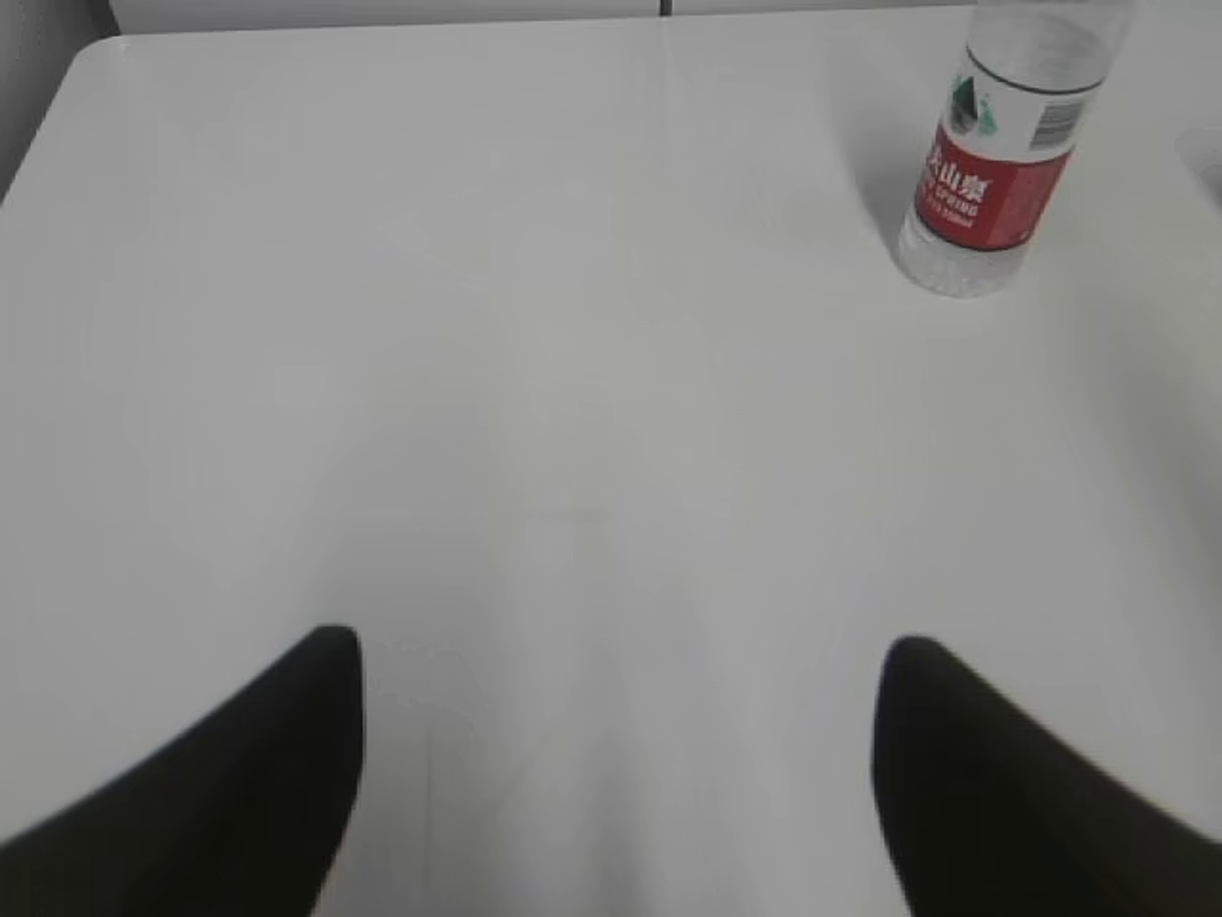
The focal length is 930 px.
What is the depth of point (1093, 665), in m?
0.348
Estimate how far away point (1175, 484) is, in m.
0.399
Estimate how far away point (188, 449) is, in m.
0.414
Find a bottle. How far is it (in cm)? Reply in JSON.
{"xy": [1037, 62], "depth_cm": 37.2}
